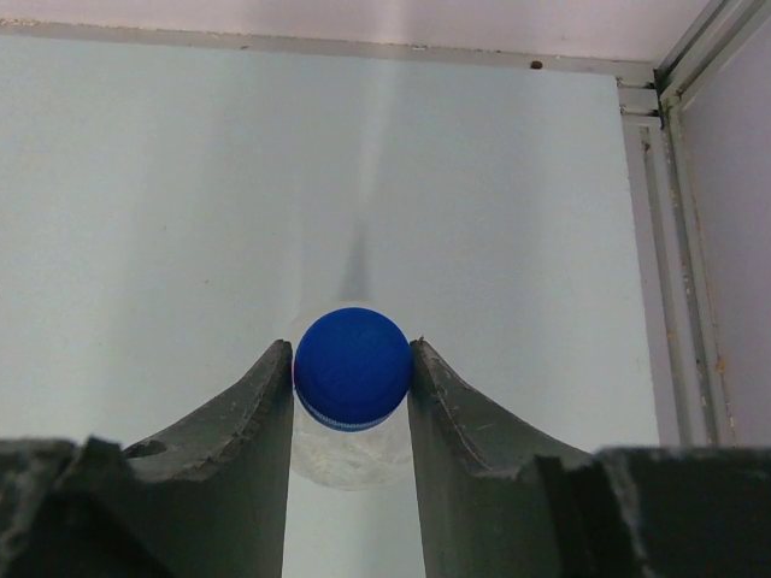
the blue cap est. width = 3 centimeters.
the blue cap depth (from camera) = 13 centimeters.
